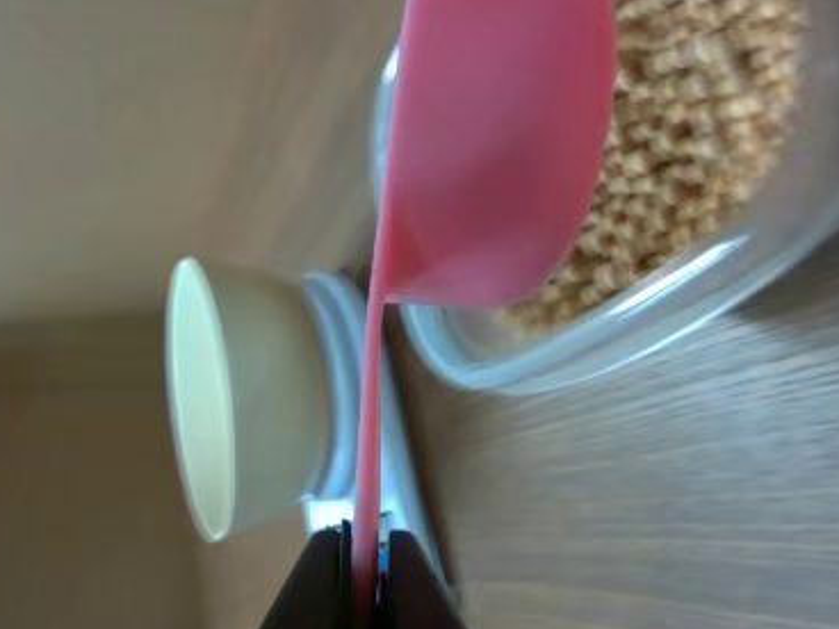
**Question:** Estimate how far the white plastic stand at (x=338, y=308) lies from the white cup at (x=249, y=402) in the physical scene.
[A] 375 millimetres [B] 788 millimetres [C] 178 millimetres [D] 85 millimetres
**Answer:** D

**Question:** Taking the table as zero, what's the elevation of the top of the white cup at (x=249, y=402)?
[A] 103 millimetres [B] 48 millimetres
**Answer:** A

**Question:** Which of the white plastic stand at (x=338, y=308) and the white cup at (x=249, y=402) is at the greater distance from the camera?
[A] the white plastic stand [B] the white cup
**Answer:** A

